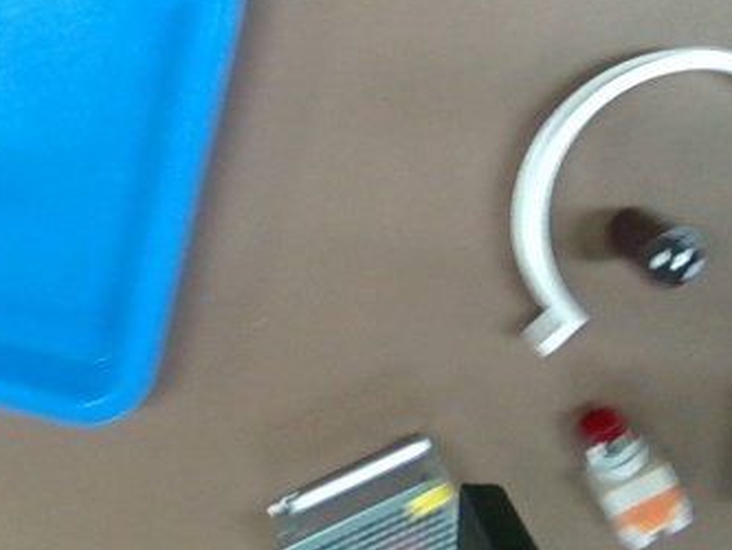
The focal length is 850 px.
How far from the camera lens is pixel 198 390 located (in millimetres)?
481

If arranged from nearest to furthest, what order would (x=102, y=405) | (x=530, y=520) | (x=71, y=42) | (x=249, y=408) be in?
(x=71, y=42) < (x=102, y=405) < (x=249, y=408) < (x=530, y=520)

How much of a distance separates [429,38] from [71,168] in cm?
19.7

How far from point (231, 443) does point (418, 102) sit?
0.721 ft

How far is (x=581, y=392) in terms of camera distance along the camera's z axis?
0.504 meters

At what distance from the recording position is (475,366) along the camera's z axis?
0.492m

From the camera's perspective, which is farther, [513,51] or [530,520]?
[530,520]

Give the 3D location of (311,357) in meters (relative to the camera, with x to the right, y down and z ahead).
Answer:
(-0.032, 0.045, 0.481)

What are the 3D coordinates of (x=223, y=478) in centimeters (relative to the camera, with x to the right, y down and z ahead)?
(-8.4, 11.8, 50.1)

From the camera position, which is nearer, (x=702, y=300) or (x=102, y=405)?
(x=102, y=405)

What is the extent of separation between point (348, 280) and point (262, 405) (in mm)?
89

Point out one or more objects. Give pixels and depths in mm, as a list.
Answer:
- capacitor [656,247]: 430 mm

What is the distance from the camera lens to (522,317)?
48.5 centimetres

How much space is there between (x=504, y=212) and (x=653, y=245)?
0.076 metres

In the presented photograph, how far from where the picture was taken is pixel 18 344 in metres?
0.459

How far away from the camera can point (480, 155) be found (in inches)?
17.79

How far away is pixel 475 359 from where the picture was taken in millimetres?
491

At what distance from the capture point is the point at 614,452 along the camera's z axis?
1.610 ft
